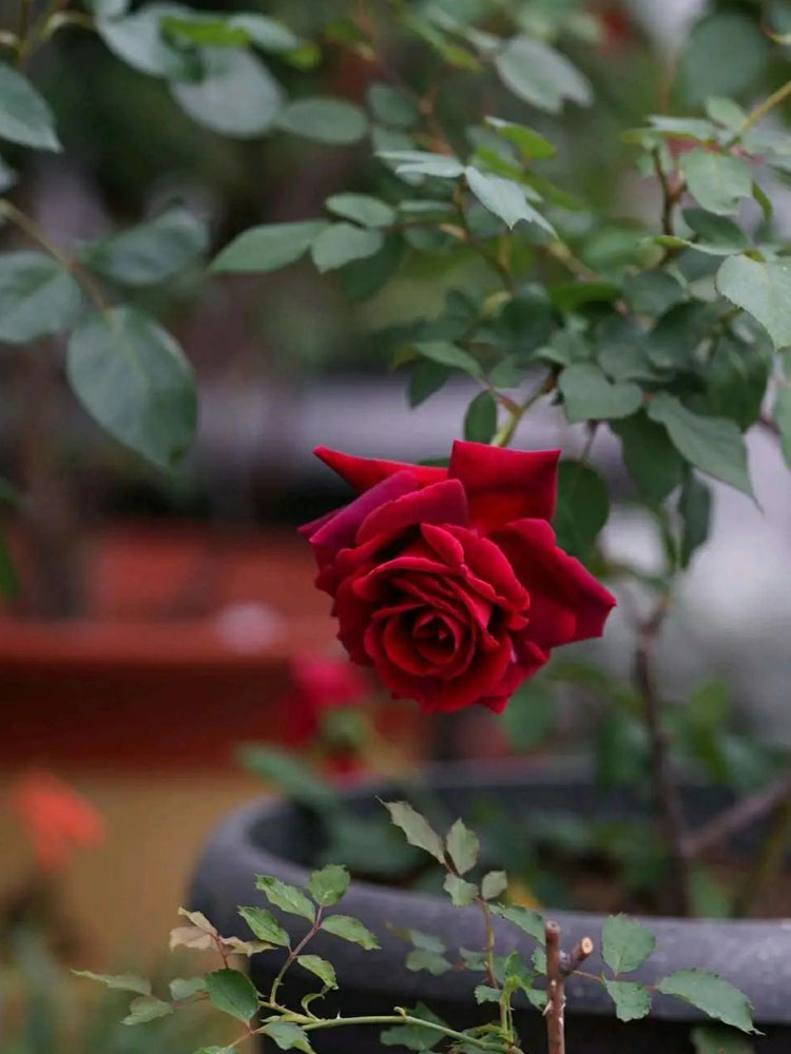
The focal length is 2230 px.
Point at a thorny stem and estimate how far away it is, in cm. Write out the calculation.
Position in the image: (662, 762)
Endpoints: (659, 601), (681, 914)
Size in the image = √((681 - 659)² + (914 - 601)²) = 314 px
True size ≈ 12.1 cm
Distance = focal length × true size / size in the image = 2230 × 12.1 / 314 = 85.9 cm
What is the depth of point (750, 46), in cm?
81.5
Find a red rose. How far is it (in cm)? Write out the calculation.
Position in the image: (454, 574)
Endpoints: (316, 452), (599, 636)
Size in the image = √((599 - 316)² + (636 - 452)²) = 338 px
True size ≈ 9.6 cm
Distance = focal length × true size / size in the image = 2230 × 9.6 / 338 = 63.3 cm
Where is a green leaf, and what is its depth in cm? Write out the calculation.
Position in the image: (134, 383)
Endpoints: (92, 315), (180, 454)
Size in the image = √((180 - 92)² + (454 - 315)²) = 165 px
True size ≈ 5.5 cm
Distance = focal length × true size / size in the image = 2230 × 5.5 / 165 = 74.3 cm
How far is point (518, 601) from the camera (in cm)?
63.0
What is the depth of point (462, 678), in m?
0.639
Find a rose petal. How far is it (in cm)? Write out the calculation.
Position in the image: (374, 469)
Endpoints: (316, 456), (446, 477)
Size in the image = √((446 - 316)² + (477 - 456)²) = 132 px
True size ≈ 3.8 cm
Distance = focal length × true size / size in the image = 2230 × 3.8 / 132 = 64.2 cm
